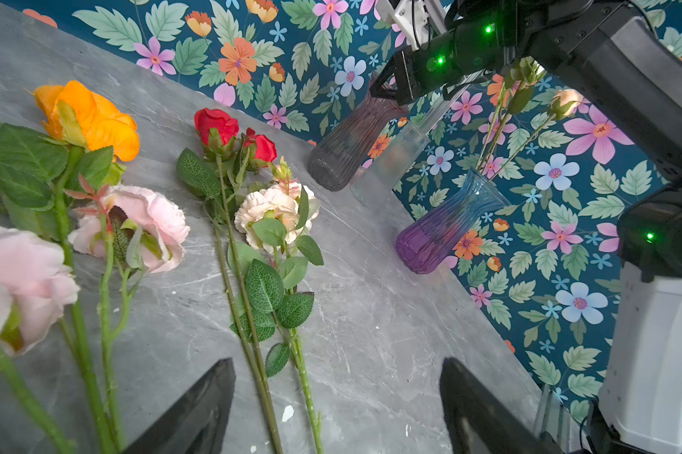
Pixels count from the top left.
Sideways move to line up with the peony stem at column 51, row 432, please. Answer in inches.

5.9 to the left

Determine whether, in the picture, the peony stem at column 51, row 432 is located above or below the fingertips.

below

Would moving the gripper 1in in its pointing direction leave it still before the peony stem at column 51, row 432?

no

